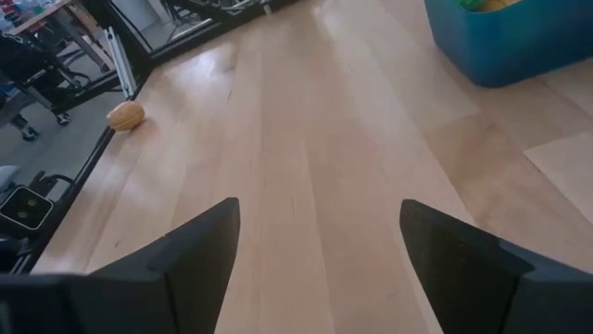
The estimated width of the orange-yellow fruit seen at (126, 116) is 0.055 metres.
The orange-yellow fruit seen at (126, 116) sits 0.467 metres from the camera.
